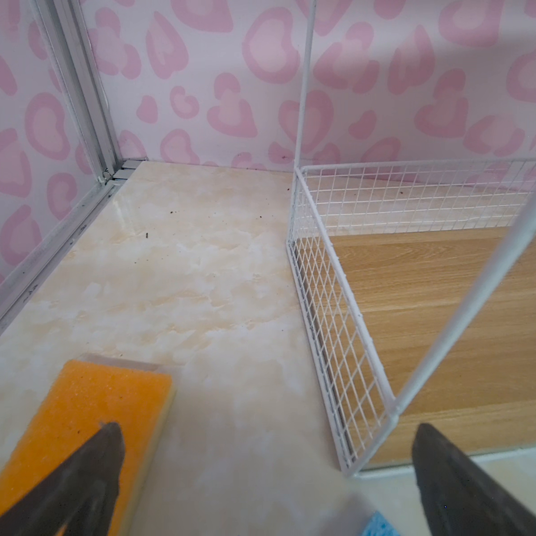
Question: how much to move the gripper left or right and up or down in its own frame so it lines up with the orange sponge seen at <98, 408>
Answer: 9.7 centimetres to the left / 6.1 centimetres down

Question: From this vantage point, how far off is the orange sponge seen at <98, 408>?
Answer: ~17.7 centimetres

